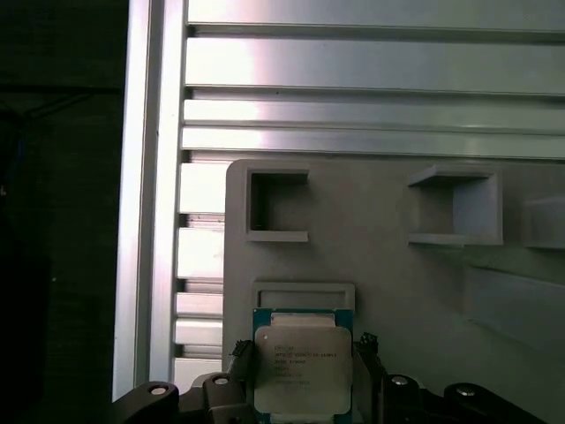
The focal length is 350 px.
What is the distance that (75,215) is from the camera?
106.7 cm

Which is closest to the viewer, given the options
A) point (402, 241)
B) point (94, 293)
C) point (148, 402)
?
point (148, 402)

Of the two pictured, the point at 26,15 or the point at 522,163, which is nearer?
the point at 522,163

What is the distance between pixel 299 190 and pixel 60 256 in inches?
43.57

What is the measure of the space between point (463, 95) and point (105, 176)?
107.4cm

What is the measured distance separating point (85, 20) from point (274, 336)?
1303 millimetres

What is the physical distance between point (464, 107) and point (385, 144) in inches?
2.17

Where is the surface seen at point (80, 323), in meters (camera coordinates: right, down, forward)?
(-0.610, 0.325, 1.054)

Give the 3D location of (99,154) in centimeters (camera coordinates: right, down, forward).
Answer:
(-56.1, -19.3, 107.0)

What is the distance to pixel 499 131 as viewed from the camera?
0.214 metres

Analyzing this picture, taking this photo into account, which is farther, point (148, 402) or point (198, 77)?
point (198, 77)

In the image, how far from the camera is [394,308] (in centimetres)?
20.5

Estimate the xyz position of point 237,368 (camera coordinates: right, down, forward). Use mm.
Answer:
(-16, 56, 129)

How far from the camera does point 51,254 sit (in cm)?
106.6

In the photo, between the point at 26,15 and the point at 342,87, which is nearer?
the point at 342,87

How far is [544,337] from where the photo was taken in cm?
14.3

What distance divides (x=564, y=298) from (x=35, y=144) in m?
1.316

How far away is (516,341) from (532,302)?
2.82 inches

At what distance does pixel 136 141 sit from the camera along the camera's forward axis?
217mm

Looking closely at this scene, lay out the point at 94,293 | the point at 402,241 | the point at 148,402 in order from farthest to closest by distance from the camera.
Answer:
the point at 94,293
the point at 402,241
the point at 148,402

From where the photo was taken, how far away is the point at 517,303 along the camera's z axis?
0.159 metres

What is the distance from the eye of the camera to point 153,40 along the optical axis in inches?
8.73

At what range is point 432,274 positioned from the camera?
0.672ft
